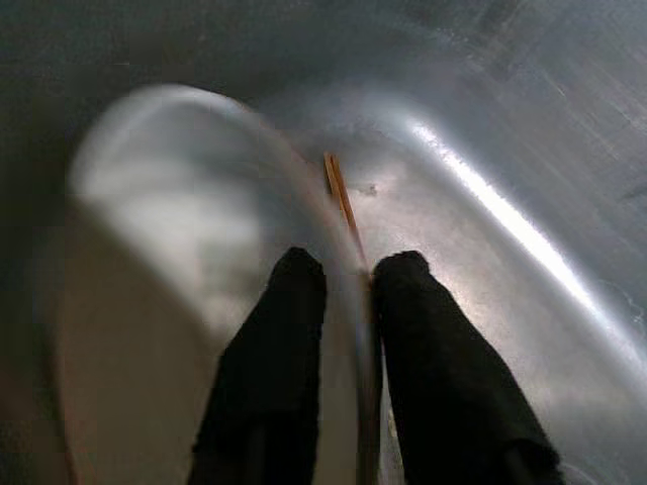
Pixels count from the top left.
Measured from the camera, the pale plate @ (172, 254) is fifteen centimetres away.
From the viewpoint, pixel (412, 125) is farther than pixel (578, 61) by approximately six centimetres.
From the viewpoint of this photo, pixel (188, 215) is fourteen centimetres away.
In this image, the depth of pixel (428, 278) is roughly eight centimetres.
